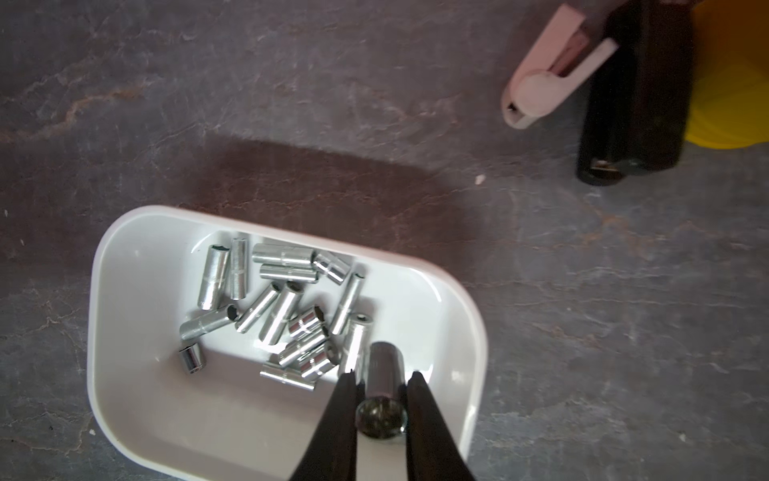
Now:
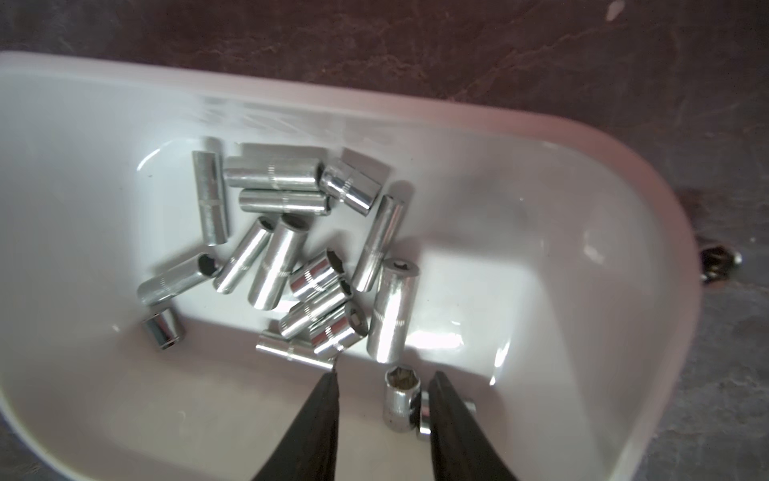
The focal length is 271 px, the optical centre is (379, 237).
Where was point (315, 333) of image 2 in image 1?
[302, 362]
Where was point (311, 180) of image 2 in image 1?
[307, 262]
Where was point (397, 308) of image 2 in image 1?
[358, 346]
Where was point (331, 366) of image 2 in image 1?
[312, 387]
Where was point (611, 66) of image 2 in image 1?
[480, 207]
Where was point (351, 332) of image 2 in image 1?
[327, 362]
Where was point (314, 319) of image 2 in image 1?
[302, 352]
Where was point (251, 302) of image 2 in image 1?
[261, 339]
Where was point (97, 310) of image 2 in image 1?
[150, 342]
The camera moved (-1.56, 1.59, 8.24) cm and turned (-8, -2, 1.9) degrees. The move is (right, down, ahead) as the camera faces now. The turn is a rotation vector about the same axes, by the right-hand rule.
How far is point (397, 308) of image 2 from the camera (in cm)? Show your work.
Match in image 1: (358, 346)
Lens distortion: small
Without the rotation = (358, 346) rotated by (8, 2, -1.9) degrees = (371, 304)
Disparity in x = 371 - 397 = -26 px
Pixels from centre = 371 - 379 = -8 px
Depth = (focal length * move right - pixels from centre * move ahead) / disparity = (271 * (-1.56) - (-8) * 8.24) / (-26) = (-422.76 - (-65.92)) / (-26) = -356.84 / (-26) = 13.7 cm
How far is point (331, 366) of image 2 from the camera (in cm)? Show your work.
Match in image 1: (312, 387)
Lens distortion: small, but non-square pixels can throw off triangulation
Estimated depth ~ 15.7 cm
